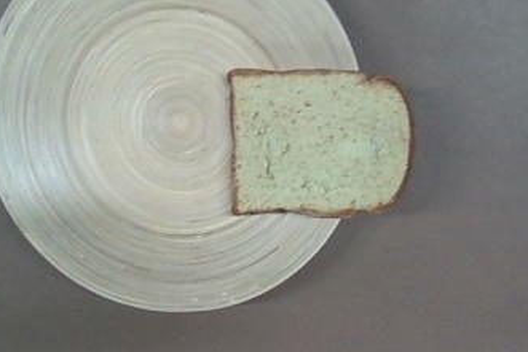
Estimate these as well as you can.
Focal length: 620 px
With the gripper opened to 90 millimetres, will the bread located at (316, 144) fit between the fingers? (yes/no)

No.

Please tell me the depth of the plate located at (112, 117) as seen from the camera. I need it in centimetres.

51.0

